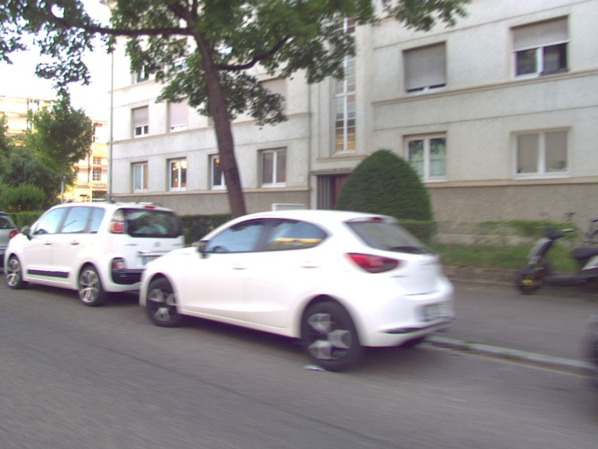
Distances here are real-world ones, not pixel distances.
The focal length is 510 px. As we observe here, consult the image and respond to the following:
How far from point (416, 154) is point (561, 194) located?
499 centimetres

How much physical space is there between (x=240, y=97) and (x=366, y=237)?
12672mm

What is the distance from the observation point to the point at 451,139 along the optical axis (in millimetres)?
17477

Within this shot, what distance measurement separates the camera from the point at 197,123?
24.6 m

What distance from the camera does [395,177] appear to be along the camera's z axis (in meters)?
13.2

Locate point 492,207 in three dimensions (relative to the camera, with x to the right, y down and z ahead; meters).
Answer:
(6.07, -0.57, 16.80)

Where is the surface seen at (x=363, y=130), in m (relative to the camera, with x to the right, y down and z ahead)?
(2.43, -3.50, 19.56)

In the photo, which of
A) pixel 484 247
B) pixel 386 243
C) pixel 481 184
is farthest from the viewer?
pixel 481 184

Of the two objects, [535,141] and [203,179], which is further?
[203,179]

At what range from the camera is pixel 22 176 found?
4598cm

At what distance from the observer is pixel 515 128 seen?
54.0 ft

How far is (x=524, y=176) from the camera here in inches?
647

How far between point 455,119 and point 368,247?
13890 mm

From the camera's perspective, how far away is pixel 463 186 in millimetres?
17264

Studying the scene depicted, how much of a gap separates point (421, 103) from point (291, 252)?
14.3m

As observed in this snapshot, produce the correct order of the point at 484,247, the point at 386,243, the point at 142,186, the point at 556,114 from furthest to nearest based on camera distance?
the point at 142,186 > the point at 556,114 > the point at 484,247 > the point at 386,243

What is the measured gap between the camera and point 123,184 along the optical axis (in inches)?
1115

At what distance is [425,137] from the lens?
18193 mm

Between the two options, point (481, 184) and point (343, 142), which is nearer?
point (481, 184)

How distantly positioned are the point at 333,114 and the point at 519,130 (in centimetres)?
698

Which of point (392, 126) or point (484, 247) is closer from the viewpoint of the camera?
point (484, 247)

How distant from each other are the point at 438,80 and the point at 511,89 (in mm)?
2441

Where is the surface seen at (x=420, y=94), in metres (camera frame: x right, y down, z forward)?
(4.21, -4.42, 17.98)
